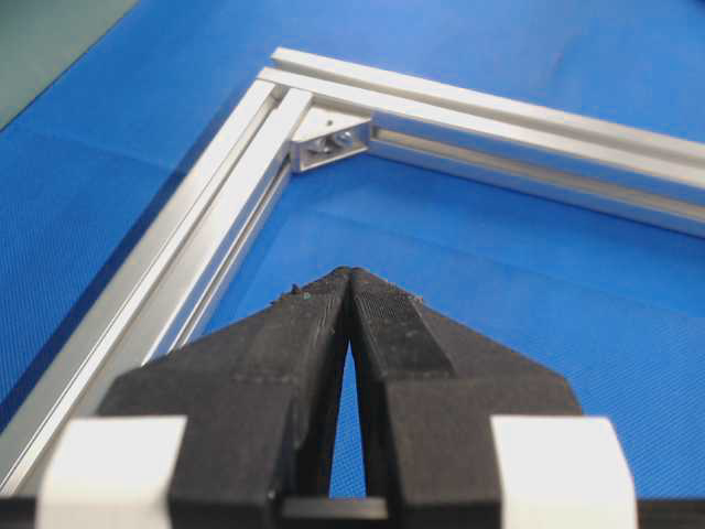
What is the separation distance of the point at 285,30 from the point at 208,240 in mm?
188

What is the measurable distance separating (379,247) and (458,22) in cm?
18.4

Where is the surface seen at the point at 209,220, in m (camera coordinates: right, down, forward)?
(-0.048, -0.014, 0.259)

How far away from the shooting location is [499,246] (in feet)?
0.970

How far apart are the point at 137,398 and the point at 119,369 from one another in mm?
155

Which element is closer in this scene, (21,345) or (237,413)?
(237,413)

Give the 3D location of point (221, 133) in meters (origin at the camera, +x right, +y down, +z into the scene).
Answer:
(-0.050, -0.053, 0.295)

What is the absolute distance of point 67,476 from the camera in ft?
0.209

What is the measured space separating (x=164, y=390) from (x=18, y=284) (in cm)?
22.2

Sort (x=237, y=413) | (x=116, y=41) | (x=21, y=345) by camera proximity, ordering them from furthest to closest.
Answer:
(x=116, y=41)
(x=21, y=345)
(x=237, y=413)

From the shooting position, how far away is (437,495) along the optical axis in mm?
62

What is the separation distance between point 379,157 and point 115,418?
0.878 feet

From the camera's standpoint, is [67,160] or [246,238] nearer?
[246,238]

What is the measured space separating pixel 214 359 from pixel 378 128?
248mm

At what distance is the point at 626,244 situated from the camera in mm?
303

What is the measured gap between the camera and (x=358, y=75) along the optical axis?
32.4 centimetres

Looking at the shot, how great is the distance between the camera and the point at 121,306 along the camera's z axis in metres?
0.231

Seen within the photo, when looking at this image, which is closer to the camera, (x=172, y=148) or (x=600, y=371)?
(x=600, y=371)

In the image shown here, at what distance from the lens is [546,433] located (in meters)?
0.067

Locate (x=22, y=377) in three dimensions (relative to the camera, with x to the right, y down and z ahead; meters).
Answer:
(-0.111, 0.041, 0.244)

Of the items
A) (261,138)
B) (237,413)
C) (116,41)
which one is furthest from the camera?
(116,41)

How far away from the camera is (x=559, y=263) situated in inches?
11.47

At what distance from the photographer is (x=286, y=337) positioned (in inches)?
3.77
